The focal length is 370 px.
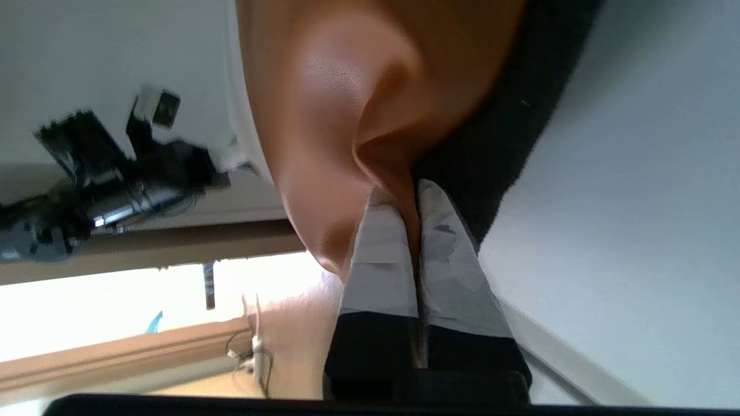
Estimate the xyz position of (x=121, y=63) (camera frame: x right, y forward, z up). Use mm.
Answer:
(-327, 485, 192)

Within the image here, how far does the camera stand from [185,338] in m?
1.588

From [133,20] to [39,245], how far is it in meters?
0.295

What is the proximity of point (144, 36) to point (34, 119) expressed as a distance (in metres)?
0.173

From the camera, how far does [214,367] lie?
1.587 metres

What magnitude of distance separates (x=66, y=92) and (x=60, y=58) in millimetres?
41

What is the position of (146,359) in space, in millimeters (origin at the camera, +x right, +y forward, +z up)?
(-903, 1489, -603)

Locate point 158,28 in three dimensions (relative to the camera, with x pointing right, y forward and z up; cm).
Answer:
(-27.9, 48.6, 23.8)

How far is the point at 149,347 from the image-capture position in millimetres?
1521

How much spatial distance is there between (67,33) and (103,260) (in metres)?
0.383

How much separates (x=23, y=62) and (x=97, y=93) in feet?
0.241

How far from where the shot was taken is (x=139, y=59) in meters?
0.493

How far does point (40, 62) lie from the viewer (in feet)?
1.466

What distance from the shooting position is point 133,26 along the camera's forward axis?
0.473 m

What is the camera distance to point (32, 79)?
17.71 inches

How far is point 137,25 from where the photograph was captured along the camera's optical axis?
0.474 metres

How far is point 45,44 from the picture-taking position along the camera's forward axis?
0.442m
